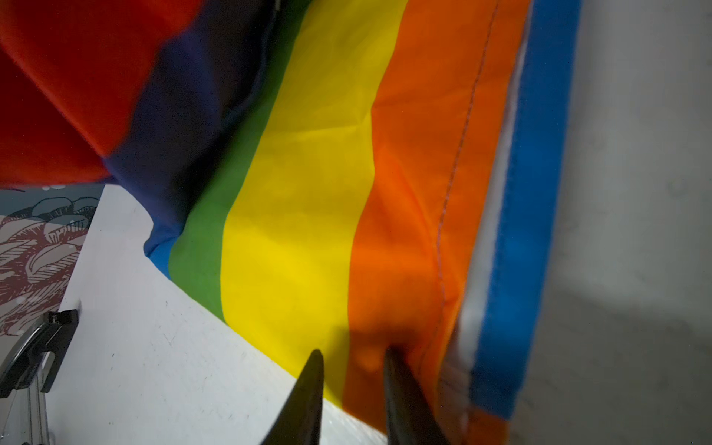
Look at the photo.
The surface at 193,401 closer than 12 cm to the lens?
no
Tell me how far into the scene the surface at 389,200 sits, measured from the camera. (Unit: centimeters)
9.7 cm
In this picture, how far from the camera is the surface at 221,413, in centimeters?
14.4 cm
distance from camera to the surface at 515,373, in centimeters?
7.6 cm
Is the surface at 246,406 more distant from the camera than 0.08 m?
yes
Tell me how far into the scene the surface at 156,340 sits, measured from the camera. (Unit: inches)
8.0 in
